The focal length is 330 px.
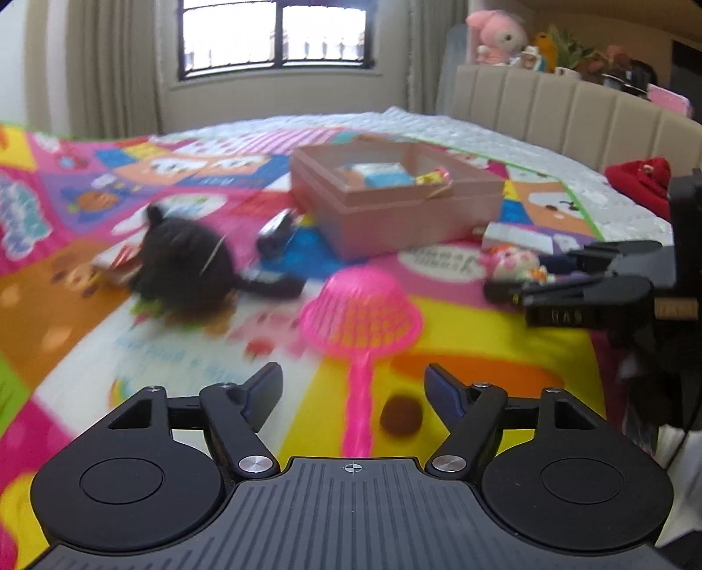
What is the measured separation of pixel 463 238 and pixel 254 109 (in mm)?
2022

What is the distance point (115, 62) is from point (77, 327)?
201.1 cm

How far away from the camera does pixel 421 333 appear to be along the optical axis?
0.690 ft

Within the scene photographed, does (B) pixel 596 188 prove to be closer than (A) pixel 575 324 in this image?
No

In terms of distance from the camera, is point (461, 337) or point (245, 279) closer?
point (461, 337)

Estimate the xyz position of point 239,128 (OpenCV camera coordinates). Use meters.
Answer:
(-0.392, -0.567, 1.003)

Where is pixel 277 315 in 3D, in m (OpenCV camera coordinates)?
(-0.052, 0.017, 0.228)

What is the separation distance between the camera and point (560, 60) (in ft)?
3.404

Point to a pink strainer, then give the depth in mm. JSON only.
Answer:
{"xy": [360, 307], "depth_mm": 194}

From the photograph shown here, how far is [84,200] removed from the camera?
15.45 inches

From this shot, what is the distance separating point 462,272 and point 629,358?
0.163 meters

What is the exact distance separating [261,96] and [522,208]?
1.975 meters

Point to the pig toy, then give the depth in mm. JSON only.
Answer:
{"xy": [511, 263], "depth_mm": 238}

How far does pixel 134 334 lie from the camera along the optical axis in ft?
0.674

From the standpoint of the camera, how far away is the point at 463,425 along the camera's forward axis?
0.076 m

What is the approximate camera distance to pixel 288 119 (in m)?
1.156

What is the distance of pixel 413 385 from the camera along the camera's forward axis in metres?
0.175

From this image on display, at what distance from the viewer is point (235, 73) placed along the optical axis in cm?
165.3

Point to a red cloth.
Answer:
(641, 180)

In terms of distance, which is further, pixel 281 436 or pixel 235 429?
pixel 281 436

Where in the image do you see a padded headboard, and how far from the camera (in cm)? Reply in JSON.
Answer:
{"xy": [571, 114], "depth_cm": 89.7}
